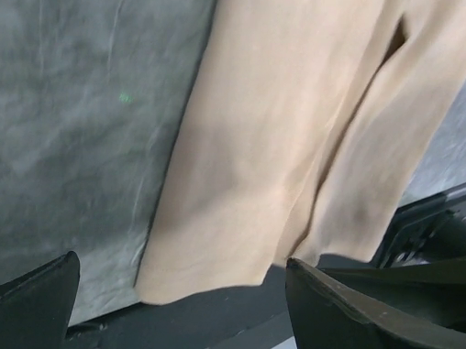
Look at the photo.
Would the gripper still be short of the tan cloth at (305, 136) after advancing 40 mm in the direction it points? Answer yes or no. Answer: Yes.
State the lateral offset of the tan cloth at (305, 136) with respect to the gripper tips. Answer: Right by 69 mm.
